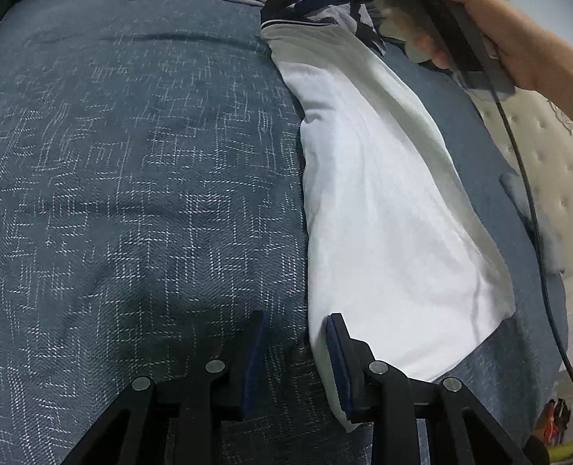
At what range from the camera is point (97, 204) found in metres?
0.105

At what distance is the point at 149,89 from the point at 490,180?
64.9cm

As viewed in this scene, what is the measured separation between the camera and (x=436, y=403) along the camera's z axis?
0.055 meters

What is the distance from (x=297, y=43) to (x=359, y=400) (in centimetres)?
32.5

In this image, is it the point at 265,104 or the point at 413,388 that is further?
the point at 265,104

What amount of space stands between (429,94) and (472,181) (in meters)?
0.330

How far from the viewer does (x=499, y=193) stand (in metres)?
0.440

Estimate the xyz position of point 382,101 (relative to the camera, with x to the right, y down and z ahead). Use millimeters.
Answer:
(97, -137, 220)

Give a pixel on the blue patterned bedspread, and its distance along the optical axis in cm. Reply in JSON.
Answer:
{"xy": [131, 178], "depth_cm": 12.0}

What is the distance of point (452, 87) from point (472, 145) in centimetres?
51.2

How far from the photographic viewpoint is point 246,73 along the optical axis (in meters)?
0.193

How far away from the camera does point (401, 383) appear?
0.062 metres

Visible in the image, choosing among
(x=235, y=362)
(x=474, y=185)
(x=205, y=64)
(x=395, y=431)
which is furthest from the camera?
(x=474, y=185)

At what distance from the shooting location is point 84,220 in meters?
0.099

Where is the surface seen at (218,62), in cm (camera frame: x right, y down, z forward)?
(-6.3, -15.5, 18.5)

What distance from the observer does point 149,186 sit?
124mm

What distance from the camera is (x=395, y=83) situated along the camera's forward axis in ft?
0.736

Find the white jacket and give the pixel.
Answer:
(384,202)

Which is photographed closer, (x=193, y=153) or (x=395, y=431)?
(x=395, y=431)
